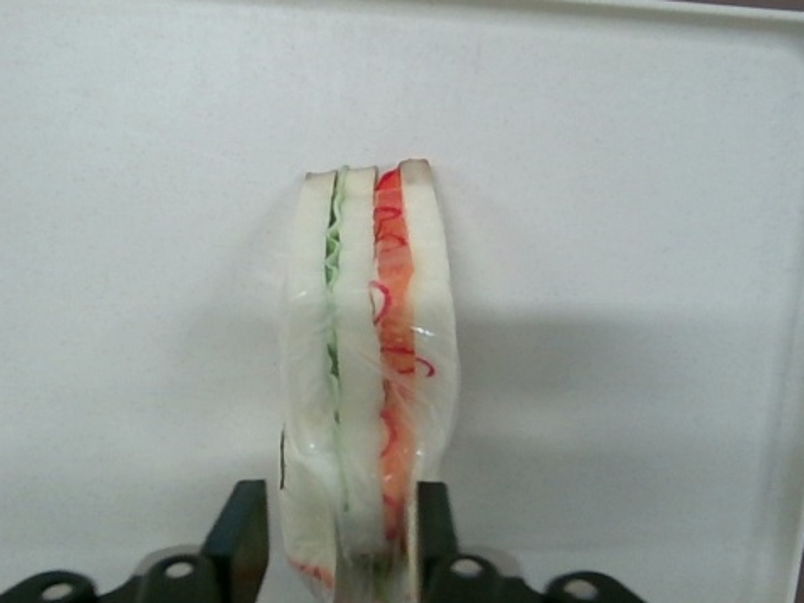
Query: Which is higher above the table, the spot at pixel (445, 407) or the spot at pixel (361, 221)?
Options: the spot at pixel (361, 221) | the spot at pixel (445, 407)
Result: the spot at pixel (445, 407)
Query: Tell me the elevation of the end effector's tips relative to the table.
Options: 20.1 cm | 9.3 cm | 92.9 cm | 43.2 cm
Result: 9.3 cm
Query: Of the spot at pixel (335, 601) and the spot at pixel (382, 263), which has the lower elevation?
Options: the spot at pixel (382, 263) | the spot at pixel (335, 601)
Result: the spot at pixel (382, 263)
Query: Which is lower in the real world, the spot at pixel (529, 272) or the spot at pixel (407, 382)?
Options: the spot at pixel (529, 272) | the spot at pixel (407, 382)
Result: the spot at pixel (529, 272)
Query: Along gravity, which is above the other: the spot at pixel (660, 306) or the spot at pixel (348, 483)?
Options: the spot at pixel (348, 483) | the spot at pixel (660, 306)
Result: the spot at pixel (348, 483)
